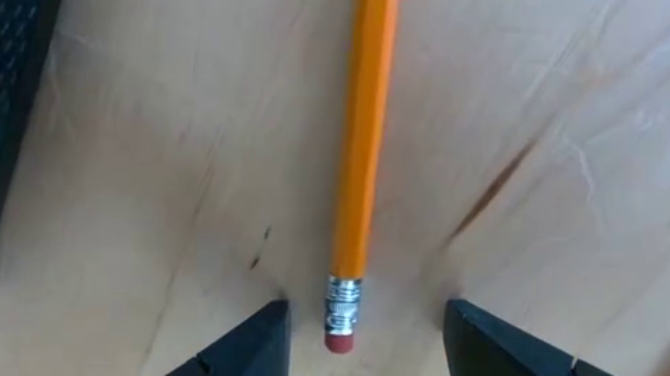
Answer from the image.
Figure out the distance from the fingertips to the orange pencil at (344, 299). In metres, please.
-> 0.011 m.
